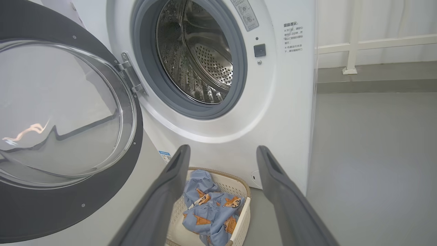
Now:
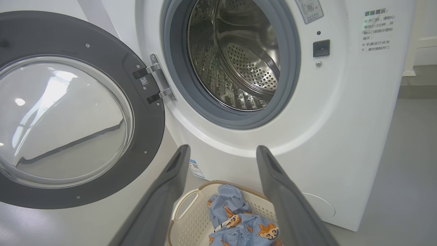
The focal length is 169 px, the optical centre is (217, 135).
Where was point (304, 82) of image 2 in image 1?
[251, 77]
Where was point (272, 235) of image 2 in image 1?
[235, 204]
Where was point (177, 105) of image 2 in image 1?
[148, 99]
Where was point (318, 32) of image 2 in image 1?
[256, 38]
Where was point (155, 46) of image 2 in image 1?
[125, 44]
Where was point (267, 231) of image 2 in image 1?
[231, 202]
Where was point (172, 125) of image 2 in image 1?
[146, 119]
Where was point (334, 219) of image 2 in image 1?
hidden
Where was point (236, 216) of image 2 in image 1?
[206, 195]
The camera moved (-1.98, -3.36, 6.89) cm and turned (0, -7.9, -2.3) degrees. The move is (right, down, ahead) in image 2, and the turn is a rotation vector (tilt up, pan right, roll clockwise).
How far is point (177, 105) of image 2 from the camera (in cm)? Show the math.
Same point in image 1: (148, 99)
Lens distortion: small
Without the rotation = (148, 99) rotated by (0, 7.9, 2.3) degrees = (175, 98)
Disparity in y = 98 − 105 = -7 px, too small to triangulate
Depth by eye ≈ 54.3 cm
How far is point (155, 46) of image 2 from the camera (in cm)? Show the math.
Same point in image 1: (125, 44)
Lens distortion: small
Without the rotation = (125, 44) rotated by (0, 7.9, 2.3) degrees = (157, 47)
Disparity in x = 157 − 155 = 2 px, too small to triangulate
Depth by eye ≈ 44.4 cm
